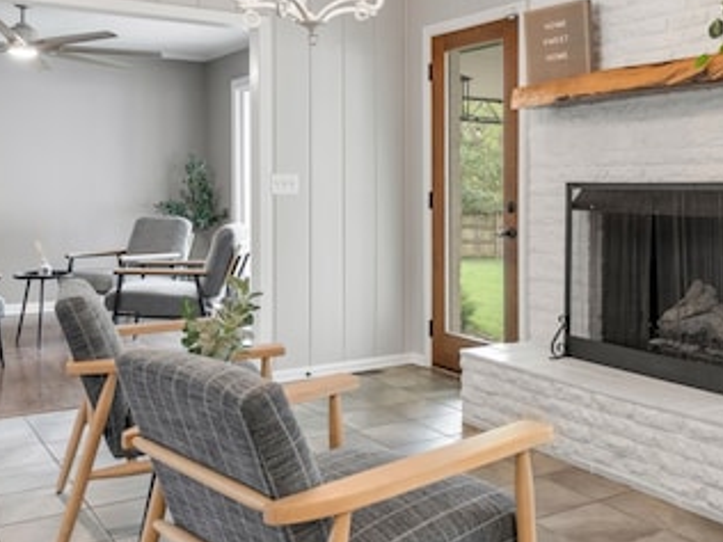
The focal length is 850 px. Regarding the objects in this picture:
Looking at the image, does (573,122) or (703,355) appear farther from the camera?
(573,122)

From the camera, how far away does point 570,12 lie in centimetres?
384

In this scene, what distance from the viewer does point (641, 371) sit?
3.54 meters

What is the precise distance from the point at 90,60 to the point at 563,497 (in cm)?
479

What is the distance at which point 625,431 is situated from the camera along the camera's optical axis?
328cm

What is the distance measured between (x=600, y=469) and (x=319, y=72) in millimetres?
2876

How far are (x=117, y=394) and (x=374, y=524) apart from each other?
1283 millimetres

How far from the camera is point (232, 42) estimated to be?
7614 mm

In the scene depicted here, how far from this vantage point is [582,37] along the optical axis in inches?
150

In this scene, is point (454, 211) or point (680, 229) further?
point (454, 211)

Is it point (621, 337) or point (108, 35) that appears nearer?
point (621, 337)

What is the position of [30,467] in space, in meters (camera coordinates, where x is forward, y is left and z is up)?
(3.69, 1.36, -0.80)

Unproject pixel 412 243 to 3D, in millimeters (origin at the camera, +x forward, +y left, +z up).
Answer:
(5445, -336, 184)

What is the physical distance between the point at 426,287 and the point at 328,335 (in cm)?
68

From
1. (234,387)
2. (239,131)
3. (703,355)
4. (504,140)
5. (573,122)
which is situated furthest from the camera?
(239,131)

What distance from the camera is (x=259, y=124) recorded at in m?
4.96

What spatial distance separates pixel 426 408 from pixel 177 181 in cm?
489

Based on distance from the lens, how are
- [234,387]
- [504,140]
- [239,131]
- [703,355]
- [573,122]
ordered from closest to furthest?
1. [234,387]
2. [703,355]
3. [573,122]
4. [504,140]
5. [239,131]

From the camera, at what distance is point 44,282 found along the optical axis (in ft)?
24.1

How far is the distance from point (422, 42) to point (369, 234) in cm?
126

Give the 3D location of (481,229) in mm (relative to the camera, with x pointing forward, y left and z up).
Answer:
(5001, -717, 250)

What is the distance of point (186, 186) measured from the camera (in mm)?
8503

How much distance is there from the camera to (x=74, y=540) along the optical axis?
2940 mm
